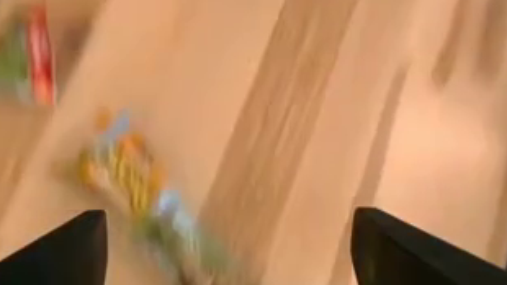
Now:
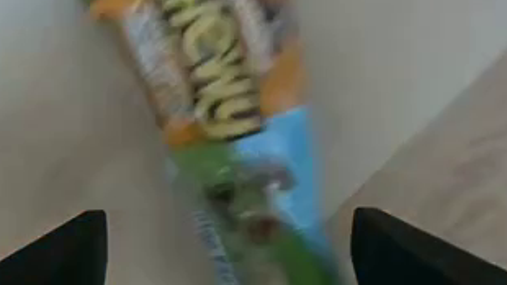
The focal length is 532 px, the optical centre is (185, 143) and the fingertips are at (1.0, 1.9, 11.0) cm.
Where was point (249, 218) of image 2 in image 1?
[167, 238]
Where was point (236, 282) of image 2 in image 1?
[171, 261]
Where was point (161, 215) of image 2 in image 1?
[128, 251]
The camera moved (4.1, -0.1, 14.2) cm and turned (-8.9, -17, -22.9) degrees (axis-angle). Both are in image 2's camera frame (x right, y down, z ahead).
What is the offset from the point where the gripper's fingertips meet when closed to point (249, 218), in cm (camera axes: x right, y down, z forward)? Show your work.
Same point in image 1: (167, 238)
Lens distortion: small
Corrected for the turn = (167, 238) rotated by (8.9, 17, 22.9) degrees = (303, 174)
Disparity in x = 303 - 249 = 54 px
Pixels from centre = 303 - 185 = 118 px
Depth = (focal length * move right - pixels from centre * move ahead) / disparity = (532 * 4.1 - 118 * 14.2) / 54 = (2181.2 - 1675.6) / 54 = 505.6 / 54 = 9.4 cm
Right of the camera = (x - centre x) * depth / focal length = (249 - 185) * 9.4 / 532 = 1.1 cm
Down from the camera = (y - centre y) * depth / focal length = (218 - 143) * 9.4 / 532 = 1.3 cm
Offset = (right, down, depth) - fingertips = (1.1, 1.3, 9.4) - (1.0, 1.9, 11.0) = (0.1, -0.6, -1.6) cm
Between the fingers? maybe
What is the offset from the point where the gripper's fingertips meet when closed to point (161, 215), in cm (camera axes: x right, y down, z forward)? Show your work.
Same point in image 1: (128, 251)
Lens distortion: small
Corrected for the turn = (128, 251) rotated by (8.9, 17, 22.9) degrees = (262, 170)
Disparity in x = 262 - 161 = 101 px
Pixels from centre = 262 - 185 = 77 px
Depth = (focal length * move right - pixels from centre * move ahead) / disparity = (532 * 4.1 - 77 * 14.2) / 101 = (2181.2 - 1093.4) / 101 = 1087.8 / 101 = 10.8 cm
Right of the camera = (x - centre x) * depth / focal length = (161 - 185) * 10.8 / 532 = -0.5 cm
Down from the camera = (y - centre y) * depth / focal length = (215 - 143) * 10.8 / 532 = 1.5 cm
Offset = (right, down, depth) - fingertips = (-0.5, 1.5, 10.8) - (1.0, 1.9, 11.0) = (-1.5, -0.4, -0.2) cm
Between the fingers? yes
